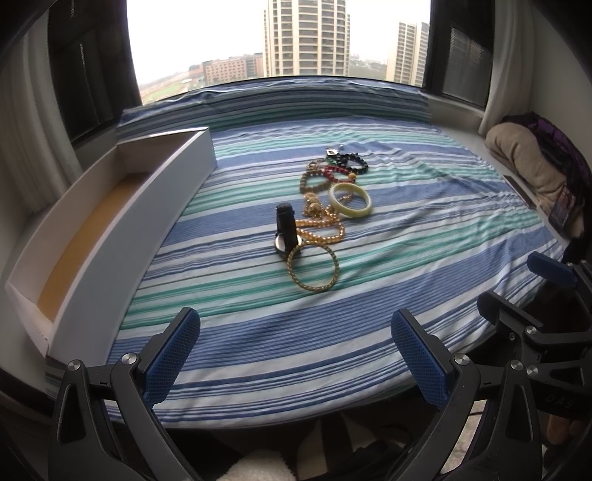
Q1. Give me the direct distance from the point at [239, 371] to the point at [263, 353]. Report lengths in cm. Round it. Leave out the unit.
A1. 3

Q2. Guess how far the point at [230, 304] is from the lens. Report lengths in cm. Round it. Leave out the unit.
A2. 27

Q3. Find the distance between the point at [263, 353] and the camera. Report lengths in cm. Round it. Leave out the unit.
A3. 23

Q4. What is the depth value of the point at [239, 371]? Report lengths in cm. Round it. Leave out the unit.
A4. 21

Q5. what is distance of the point at [353, 325] to the camera
Report lengths in cm. Round it. Leave out the unit.
A5. 25

